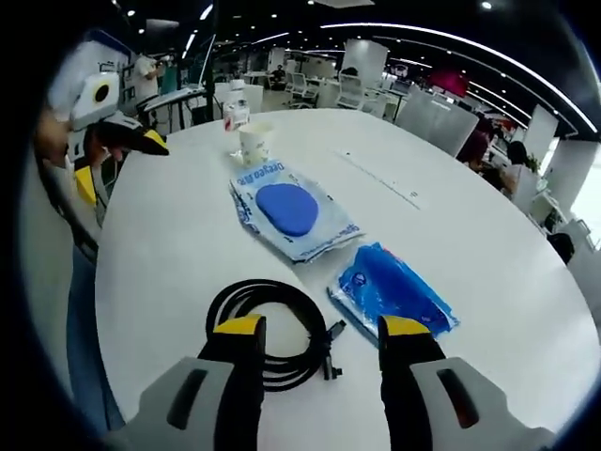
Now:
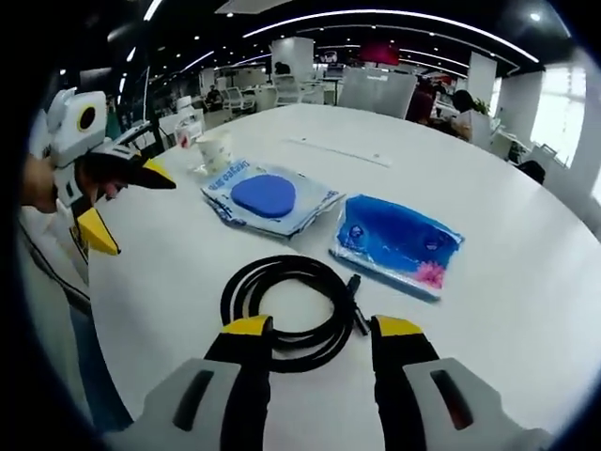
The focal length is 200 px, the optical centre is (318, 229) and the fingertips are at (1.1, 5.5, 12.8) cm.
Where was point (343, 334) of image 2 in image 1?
[306, 373]
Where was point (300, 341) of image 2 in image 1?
[274, 365]
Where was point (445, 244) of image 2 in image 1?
[438, 322]
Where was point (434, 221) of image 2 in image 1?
[436, 297]
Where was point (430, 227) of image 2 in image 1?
[429, 302]
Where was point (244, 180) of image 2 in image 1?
[273, 185]
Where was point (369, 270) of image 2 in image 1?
[358, 321]
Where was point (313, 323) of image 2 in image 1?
[289, 352]
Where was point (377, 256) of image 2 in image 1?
[371, 310]
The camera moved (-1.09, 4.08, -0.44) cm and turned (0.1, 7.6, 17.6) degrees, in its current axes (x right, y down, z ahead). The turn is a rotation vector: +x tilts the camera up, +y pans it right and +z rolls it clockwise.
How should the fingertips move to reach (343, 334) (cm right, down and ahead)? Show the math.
Match in image 1: (306, 373)
Lens distortion: too large to triangulate
Depth ≈ 14.8 cm
Right of the camera ≈ 2.1 cm
Down from the camera ≈ 8.7 cm
From the fingertips = (right, down, depth) - fingertips = (2.1, 8.7, 14.8) - (1.1, 5.5, 12.8) = (1.0, 3.2, 2.0) cm
Is that point where the fingertips would close? no
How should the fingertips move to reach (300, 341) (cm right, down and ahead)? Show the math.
Match in image 1: (274, 365)
Lens distortion: too large to triangulate
Depth ≈ 14.6 cm
Right of the camera ≈ -1.4 cm
Down from the camera ≈ 9.3 cm
From the fingertips = (right, down, depth) - fingertips = (-1.4, 9.3, 14.6) - (1.1, 5.5, 12.8) = (-2.5, 3.8, 1.8) cm
Is that point where the fingertips would close? no
